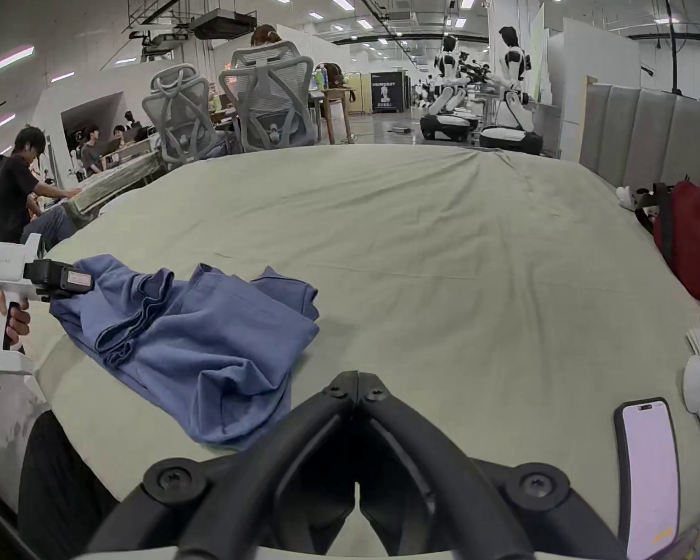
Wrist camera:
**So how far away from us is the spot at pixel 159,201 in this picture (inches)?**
28 inches

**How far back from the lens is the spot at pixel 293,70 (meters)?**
0.99 meters

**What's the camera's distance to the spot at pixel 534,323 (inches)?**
9 inches

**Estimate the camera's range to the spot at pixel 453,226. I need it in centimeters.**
39 centimeters

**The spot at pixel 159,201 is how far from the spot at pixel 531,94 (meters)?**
3.64 meters

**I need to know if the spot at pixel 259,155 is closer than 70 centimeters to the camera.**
no

